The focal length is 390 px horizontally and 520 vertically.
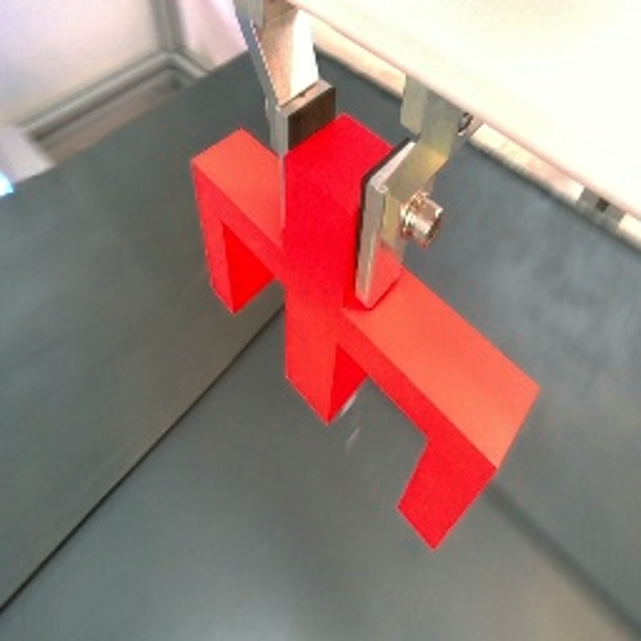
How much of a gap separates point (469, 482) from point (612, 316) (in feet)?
0.991

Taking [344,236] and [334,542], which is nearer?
[344,236]

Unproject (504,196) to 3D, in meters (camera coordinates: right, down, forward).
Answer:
(0.195, -0.097, 0.396)

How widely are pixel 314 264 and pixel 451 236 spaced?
0.948ft

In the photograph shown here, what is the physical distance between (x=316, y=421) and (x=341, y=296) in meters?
0.284

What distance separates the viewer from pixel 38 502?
333 millimetres

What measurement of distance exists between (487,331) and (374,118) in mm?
247

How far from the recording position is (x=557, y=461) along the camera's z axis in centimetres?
35.5

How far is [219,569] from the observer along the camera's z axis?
1.137ft

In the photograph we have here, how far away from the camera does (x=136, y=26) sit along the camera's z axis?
73.0 cm

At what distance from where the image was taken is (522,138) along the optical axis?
6.9cm

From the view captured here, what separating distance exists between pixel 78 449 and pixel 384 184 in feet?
1.154

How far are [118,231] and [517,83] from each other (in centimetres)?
37.3

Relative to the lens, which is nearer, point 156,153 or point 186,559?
point 186,559

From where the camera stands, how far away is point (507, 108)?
2.67 inches

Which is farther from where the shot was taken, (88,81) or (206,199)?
(88,81)

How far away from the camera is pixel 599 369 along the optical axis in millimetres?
345

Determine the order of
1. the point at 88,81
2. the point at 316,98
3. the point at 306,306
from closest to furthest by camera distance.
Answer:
the point at 316,98 < the point at 306,306 < the point at 88,81

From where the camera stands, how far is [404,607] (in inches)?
13.27

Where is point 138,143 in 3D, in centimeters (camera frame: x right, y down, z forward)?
(-16.8, -13.0, 37.7)

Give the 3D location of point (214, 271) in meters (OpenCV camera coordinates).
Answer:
(-0.058, -0.023, 0.229)

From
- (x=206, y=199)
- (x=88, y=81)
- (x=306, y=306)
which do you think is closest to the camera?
(x=306, y=306)

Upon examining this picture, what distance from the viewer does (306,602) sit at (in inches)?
13.26
